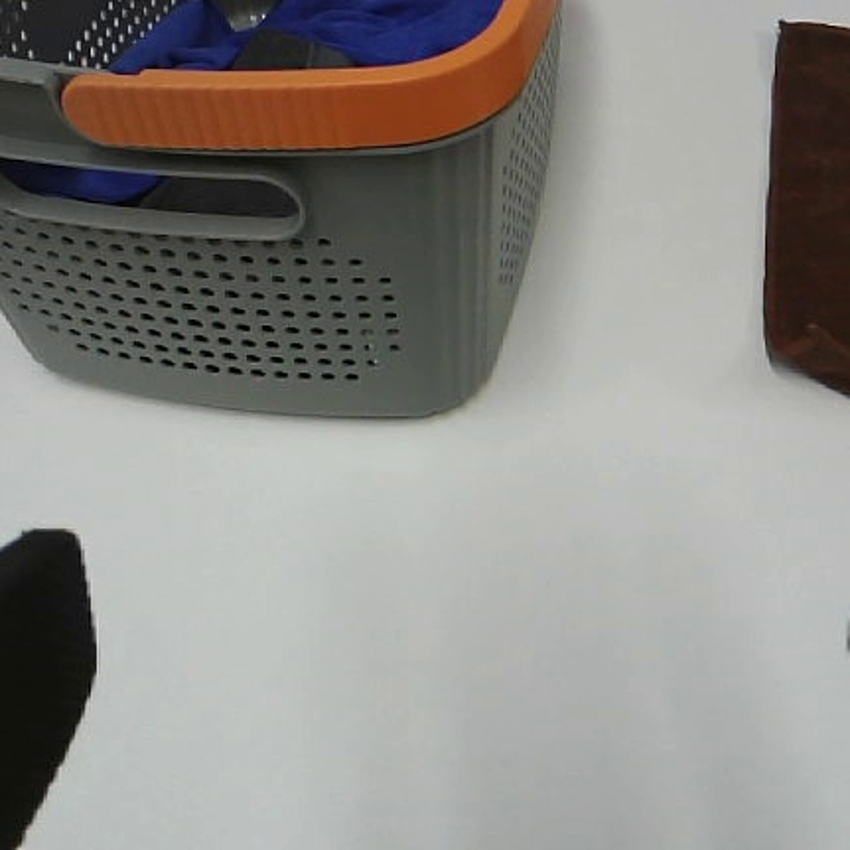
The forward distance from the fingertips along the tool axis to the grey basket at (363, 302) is 10.2 in.
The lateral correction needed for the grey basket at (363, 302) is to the left.
